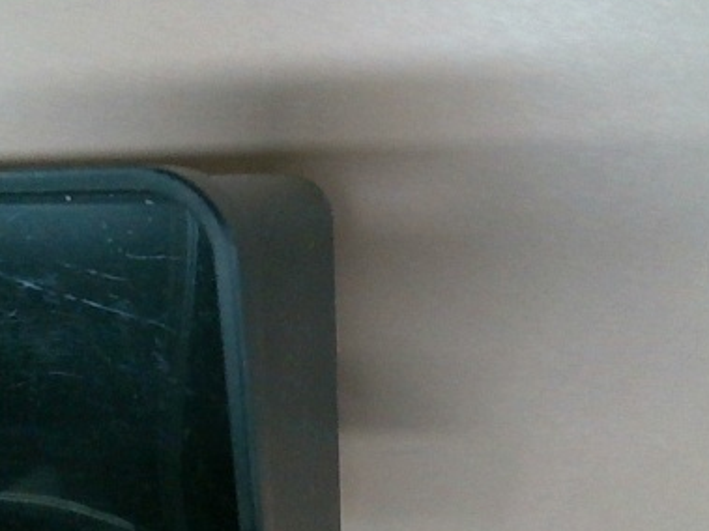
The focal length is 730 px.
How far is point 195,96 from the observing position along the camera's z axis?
0.24 m

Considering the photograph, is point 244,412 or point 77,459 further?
point 77,459

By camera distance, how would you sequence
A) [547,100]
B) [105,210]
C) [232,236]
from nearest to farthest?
[232,236], [105,210], [547,100]

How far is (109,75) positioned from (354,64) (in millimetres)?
83

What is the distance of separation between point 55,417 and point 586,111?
7.68 inches

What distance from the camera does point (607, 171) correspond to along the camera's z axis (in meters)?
0.23

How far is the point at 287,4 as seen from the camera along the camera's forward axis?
233 mm

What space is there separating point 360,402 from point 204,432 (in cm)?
6.5

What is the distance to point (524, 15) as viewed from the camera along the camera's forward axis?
226 mm

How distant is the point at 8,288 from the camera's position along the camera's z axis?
22.2 cm

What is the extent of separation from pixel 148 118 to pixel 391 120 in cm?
8.2

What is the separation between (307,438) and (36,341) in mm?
108

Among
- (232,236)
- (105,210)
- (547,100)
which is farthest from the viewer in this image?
(547,100)

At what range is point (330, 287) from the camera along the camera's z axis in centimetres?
21.9

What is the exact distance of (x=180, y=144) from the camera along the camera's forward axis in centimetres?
24.9

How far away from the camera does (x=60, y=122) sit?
9.94 inches

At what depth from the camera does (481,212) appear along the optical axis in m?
0.24

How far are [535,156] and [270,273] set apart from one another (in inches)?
4.84

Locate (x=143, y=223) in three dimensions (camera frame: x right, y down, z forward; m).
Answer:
(-0.062, -0.012, 0.210)

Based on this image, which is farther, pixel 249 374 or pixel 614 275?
pixel 614 275

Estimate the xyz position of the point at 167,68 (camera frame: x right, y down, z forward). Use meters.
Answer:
(-0.062, -0.065, 0.243)

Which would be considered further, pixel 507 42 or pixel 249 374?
pixel 507 42

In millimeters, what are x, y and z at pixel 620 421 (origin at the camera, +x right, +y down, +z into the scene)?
(93, 55, 253)
